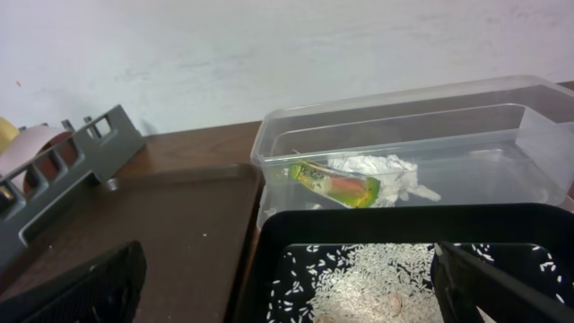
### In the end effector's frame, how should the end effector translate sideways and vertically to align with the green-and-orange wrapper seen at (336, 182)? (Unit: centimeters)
It's 5.4 centimeters right and 7.9 centimeters down in the gripper's frame.

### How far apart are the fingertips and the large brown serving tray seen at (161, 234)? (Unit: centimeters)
About 32.2 centimeters.

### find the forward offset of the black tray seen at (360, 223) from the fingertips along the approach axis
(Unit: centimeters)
The black tray seen at (360, 223): 17.0 centimeters.

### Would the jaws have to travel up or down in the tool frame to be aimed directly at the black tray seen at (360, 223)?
In the gripper's own frame, the vertical direction toward the black tray seen at (360, 223) is down.

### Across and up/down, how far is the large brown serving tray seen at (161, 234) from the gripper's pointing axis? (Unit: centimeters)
The in-plane displacement from the gripper axis to the large brown serving tray seen at (161, 234) amounts to 15.8 centimeters left and 16.9 centimeters down.

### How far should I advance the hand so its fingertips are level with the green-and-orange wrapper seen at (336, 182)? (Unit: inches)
I'd say 7.9 inches.

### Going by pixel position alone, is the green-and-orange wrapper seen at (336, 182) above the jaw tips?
Yes.

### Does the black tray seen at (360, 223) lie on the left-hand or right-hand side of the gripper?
Right, as far as I can tell.

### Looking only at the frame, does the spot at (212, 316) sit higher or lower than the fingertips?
In the frame, the spot at (212, 316) appears lower than the fingertips.

